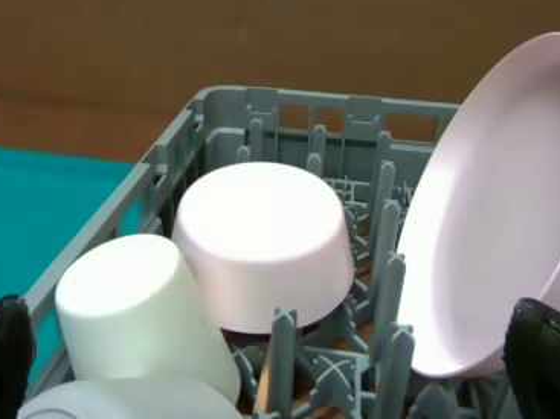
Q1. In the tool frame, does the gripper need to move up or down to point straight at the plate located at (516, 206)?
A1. It's down in the gripper's frame.

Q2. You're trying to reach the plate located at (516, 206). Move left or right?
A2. Looks like right.

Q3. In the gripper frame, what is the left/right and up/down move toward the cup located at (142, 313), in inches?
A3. The gripper should go 2.0 inches to the left and 3.0 inches down.

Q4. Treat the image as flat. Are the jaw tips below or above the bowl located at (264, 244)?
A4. In the image, the jaw tips are below the bowl located at (264, 244).

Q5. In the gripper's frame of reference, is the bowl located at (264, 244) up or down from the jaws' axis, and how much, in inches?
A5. You'd move 3.5 inches down.

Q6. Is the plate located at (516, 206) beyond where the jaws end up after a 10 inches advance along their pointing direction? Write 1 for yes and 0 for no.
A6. 0

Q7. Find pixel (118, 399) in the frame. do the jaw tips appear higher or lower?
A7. In the frame, the jaw tips appear higher than pixel (118, 399).

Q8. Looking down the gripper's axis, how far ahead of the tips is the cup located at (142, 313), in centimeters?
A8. Approximately 8.2 centimeters.

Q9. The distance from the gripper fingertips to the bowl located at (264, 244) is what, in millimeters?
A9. Close to 171 millimeters.

